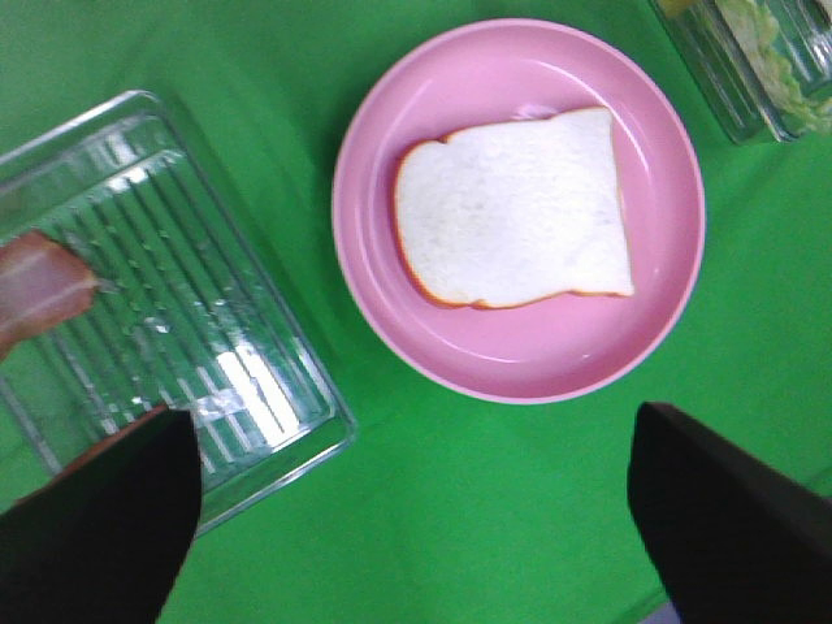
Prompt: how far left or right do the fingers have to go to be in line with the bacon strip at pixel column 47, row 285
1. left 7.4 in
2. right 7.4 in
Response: 1

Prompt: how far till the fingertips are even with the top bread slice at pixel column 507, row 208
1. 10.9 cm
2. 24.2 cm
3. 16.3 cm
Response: 2

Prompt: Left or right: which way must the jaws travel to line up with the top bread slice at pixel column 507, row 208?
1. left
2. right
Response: 2

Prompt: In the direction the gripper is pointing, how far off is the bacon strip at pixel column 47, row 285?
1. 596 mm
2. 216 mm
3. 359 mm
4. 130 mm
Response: 2

